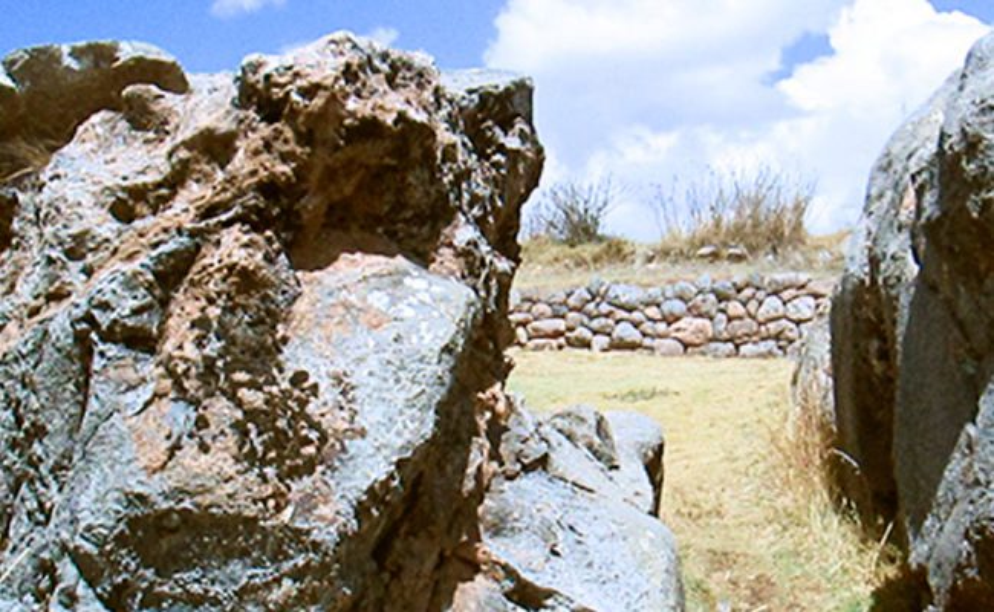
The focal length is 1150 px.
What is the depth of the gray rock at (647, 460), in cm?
373.6
